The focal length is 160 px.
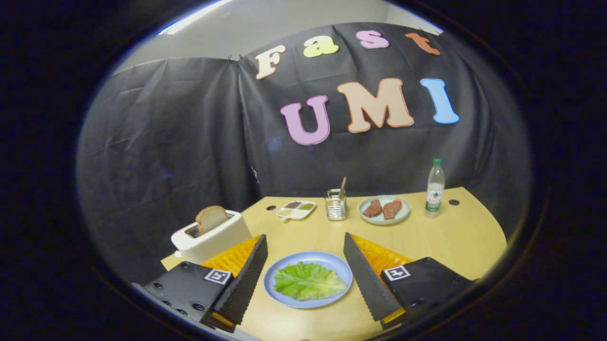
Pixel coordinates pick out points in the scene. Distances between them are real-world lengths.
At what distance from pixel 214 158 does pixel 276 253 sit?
774 mm

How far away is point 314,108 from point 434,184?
76.6cm

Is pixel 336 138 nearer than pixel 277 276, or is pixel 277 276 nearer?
pixel 277 276

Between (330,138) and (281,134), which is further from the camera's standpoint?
(281,134)

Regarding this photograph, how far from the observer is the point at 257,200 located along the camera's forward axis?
112.4 cm

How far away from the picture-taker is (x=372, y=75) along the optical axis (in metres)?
0.623

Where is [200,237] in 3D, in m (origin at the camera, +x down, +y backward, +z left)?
(0.155, -0.258, 0.236)

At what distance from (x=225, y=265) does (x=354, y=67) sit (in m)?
1.018

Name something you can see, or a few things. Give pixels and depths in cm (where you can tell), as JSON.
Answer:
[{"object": "green lettuce leaf", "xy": [308, 280], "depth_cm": 27.6}, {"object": "white toaster", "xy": [216, 241], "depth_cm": 27.9}, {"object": "water bottle", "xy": [435, 188]}, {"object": "glass holder", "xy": [335, 206]}, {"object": "table", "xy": [450, 241]}, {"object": "pale green plate", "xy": [379, 221], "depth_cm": 47.2}]

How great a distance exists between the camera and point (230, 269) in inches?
2.98

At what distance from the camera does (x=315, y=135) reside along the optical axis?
88.8cm

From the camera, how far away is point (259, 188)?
1118mm

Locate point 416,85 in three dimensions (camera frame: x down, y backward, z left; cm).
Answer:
(-57.2, -53.3, -59.0)

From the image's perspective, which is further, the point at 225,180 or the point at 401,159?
the point at 225,180

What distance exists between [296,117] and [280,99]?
20.3 centimetres

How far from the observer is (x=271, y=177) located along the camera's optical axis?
1091 millimetres

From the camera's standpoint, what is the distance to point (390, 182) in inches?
30.88

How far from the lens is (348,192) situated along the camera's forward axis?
0.906 meters
